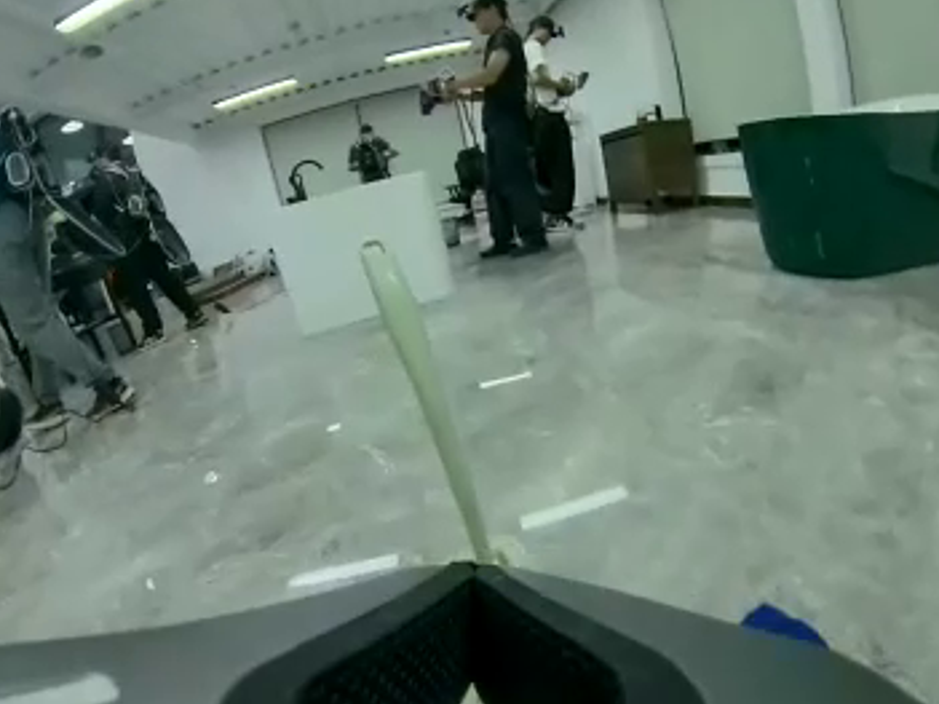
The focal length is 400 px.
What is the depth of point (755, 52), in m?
2.120
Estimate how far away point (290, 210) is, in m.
1.536
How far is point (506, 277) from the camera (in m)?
1.911
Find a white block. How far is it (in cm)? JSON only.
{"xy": [319, 236], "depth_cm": 159.9}
